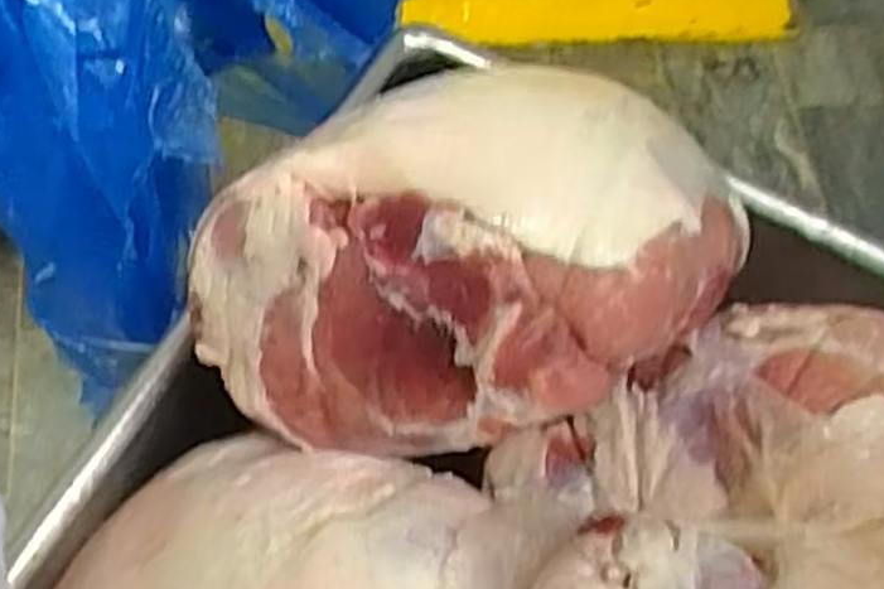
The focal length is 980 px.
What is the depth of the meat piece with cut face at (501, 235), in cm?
51.5
